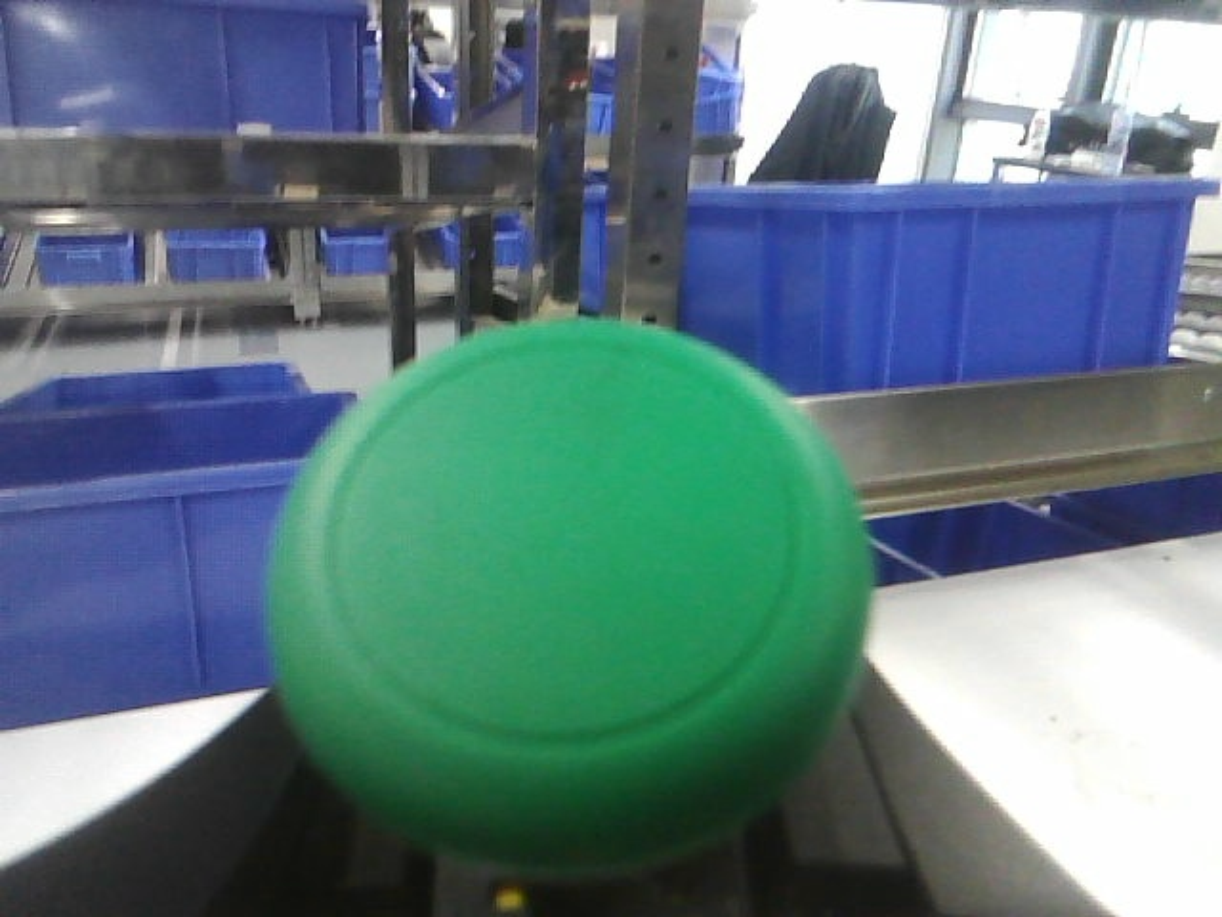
gripper aperture needed for the green button near <568, 593>? No need to be exact.
Answer: 2 inches
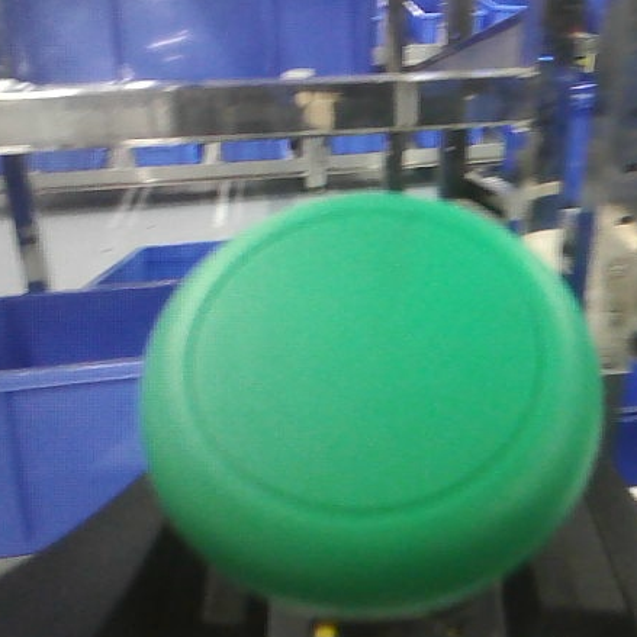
gripper aperture needed for the round green plastic push button near <375, 402>? No need to be exact.
Answer: 2 inches
